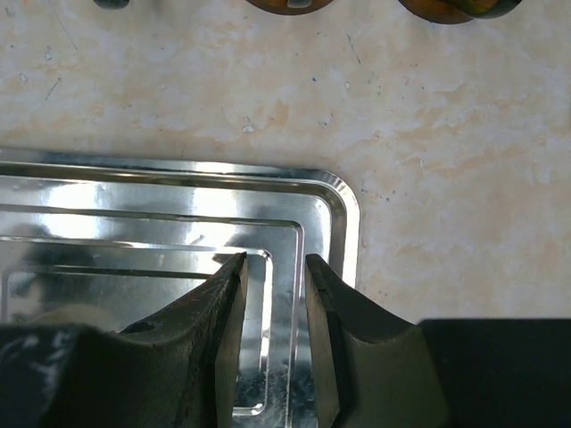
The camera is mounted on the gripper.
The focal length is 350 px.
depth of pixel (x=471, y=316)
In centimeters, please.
It's roughly 28.3 cm from the lens.

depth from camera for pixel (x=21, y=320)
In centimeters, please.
25.7 cm.

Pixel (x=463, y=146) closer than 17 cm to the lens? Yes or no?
No.

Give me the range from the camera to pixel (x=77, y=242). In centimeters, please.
The camera is 25.8 cm from pixel (x=77, y=242).

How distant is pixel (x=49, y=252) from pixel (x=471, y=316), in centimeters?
That's roughly 33.3 cm.

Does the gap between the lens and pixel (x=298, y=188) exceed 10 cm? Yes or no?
Yes.

